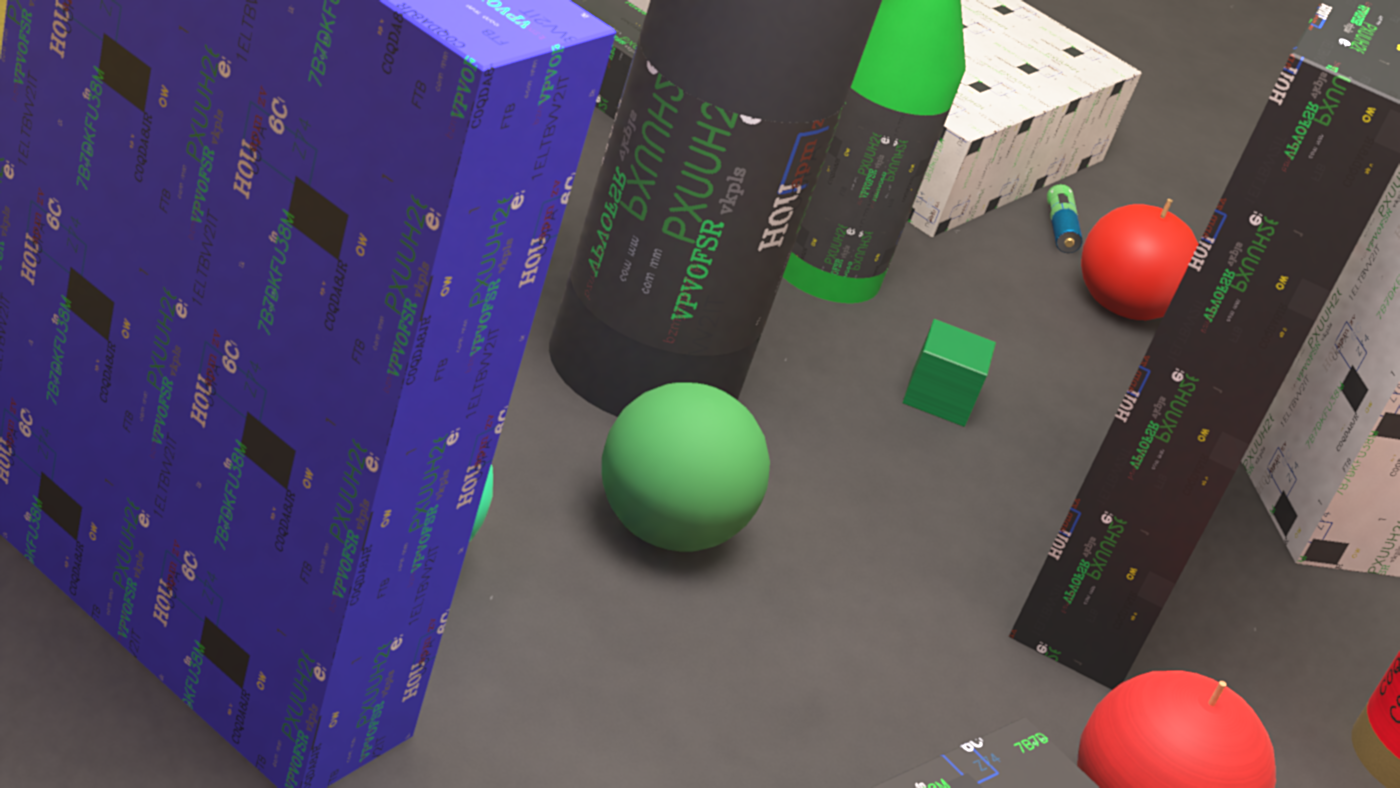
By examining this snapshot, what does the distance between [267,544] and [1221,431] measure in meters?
0.356

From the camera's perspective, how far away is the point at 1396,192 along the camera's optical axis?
38.10 inches

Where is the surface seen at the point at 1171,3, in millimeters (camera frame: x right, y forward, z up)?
(324, 1520, 268)

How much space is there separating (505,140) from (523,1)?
41mm

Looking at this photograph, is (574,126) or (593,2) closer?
(574,126)

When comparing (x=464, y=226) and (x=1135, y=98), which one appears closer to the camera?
(x=464, y=226)

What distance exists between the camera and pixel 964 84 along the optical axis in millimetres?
1174

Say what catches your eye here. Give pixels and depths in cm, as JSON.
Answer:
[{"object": "block", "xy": [949, 373], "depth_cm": 100.6}]

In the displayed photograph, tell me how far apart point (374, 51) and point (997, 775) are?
342 millimetres

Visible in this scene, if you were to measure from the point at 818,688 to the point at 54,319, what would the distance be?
0.314 m

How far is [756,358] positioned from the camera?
40.04 inches

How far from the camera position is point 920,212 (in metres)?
1.155

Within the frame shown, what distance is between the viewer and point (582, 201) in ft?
3.564

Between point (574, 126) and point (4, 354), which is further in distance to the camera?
point (4, 354)

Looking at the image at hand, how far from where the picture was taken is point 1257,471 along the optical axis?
1.047 metres

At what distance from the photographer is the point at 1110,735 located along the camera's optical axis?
2.611ft

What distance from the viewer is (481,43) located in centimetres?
58.1

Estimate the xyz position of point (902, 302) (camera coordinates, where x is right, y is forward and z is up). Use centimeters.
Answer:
(10.0, 109.5, 4.5)
